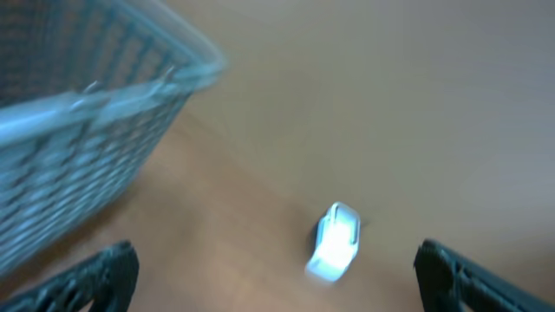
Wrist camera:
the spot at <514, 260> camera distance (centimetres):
77.3
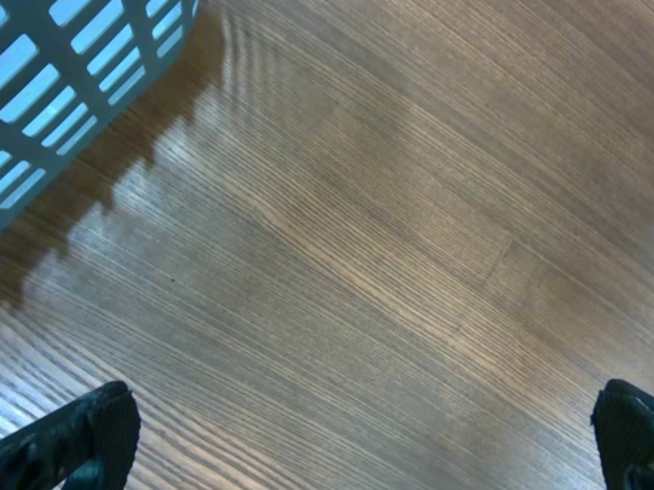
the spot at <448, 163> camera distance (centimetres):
33.5
